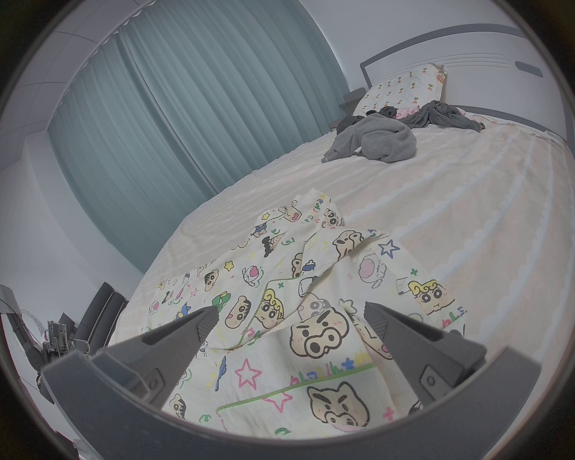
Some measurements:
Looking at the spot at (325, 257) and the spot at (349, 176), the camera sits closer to the spot at (325, 257).
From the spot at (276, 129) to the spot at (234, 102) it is 45 cm.
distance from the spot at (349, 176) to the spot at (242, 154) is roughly 123 cm
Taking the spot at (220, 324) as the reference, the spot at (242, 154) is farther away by 111 cm.
